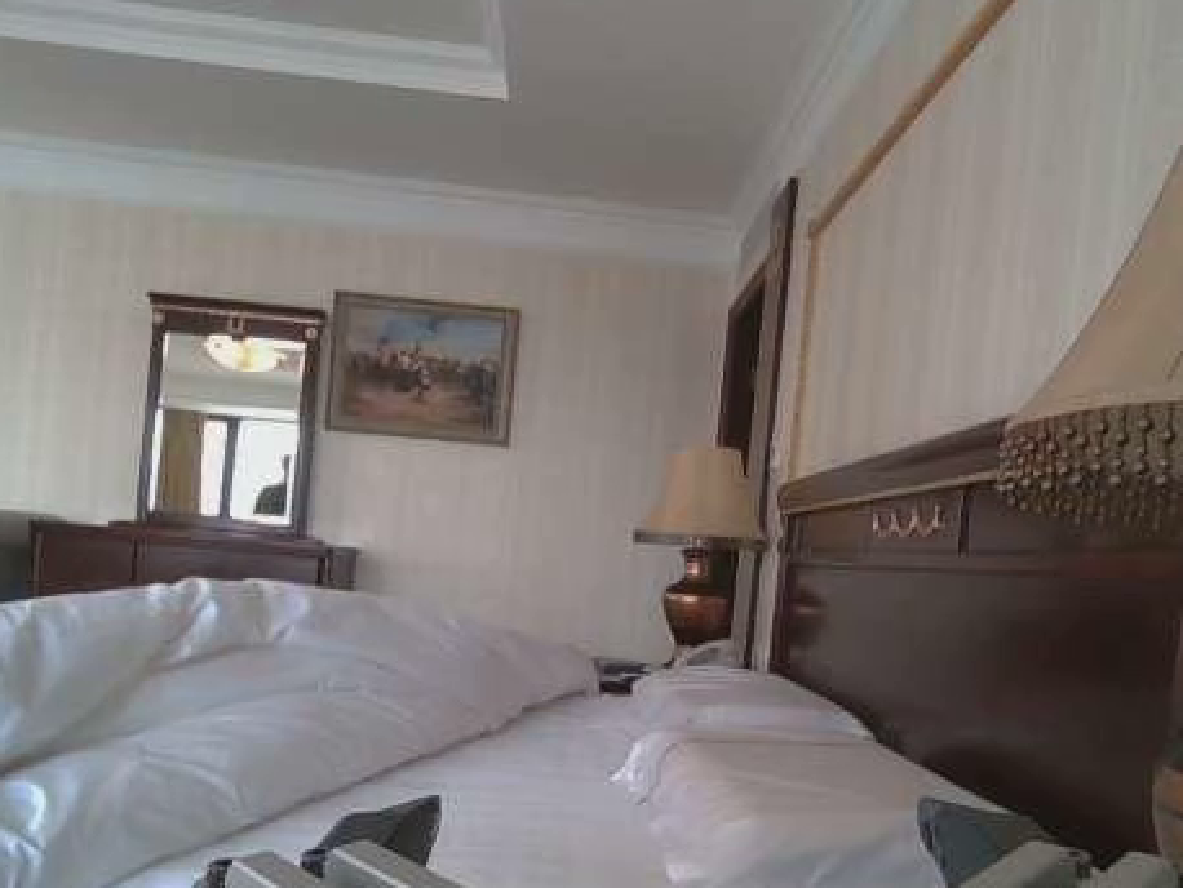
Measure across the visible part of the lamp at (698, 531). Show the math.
Physical size: about 56.4 cm
Edges: (674, 456), (730, 625)
Size in the image = sqrt((730 - 674)^2 + (625 - 456)^2) = 178 px
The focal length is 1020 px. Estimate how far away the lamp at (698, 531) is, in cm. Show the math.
Distance from the camera = focal length * physical size / size in the image = 1020 * 56.4 / 178 = 323.2 cm
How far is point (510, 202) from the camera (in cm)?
437.4
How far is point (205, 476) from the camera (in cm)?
428.4
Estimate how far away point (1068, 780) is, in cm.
121.0
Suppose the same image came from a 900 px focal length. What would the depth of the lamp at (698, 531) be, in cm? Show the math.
Distance from the camera = focal length * physical size / size in the image = 900 * 56.4 / 178 = 285.2 cm
